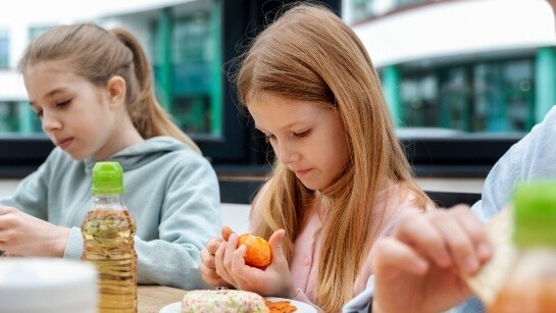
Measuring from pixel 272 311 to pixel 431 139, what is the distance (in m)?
1.48

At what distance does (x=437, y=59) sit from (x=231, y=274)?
149cm

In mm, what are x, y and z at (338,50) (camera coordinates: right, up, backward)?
(109, 192, -1423)

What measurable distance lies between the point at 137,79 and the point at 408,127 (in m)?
0.96

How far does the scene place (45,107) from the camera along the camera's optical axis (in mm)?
1804

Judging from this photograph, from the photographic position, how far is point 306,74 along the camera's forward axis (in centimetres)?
139

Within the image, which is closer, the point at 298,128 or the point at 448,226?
the point at 448,226

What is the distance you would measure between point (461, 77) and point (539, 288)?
2.06 m

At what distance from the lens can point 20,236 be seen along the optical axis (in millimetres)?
1351

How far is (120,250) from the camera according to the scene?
3.53ft

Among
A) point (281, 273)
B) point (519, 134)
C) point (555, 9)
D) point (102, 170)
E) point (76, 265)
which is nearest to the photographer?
point (76, 265)

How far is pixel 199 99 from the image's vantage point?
275cm

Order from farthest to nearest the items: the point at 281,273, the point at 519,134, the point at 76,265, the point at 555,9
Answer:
the point at 519,134, the point at 281,273, the point at 555,9, the point at 76,265

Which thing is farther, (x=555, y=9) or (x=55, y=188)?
(x=55, y=188)

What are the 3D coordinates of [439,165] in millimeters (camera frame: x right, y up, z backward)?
(503, -29, -2449)

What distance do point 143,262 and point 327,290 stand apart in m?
0.34

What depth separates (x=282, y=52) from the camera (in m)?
1.42

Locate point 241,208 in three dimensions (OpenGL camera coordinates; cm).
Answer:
(-11, -16, -238)

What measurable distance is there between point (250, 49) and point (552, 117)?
2.05 ft

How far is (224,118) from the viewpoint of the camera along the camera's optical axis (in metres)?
2.66

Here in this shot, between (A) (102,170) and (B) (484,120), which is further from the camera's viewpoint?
(B) (484,120)

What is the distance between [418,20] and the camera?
8.28ft

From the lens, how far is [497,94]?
2461 millimetres
